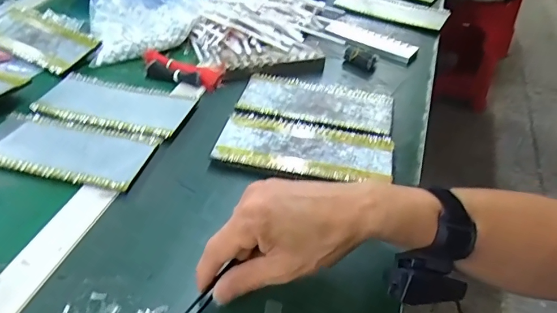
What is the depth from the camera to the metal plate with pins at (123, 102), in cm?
56.7
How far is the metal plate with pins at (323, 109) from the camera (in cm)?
58.4
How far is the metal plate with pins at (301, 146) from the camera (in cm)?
50.5
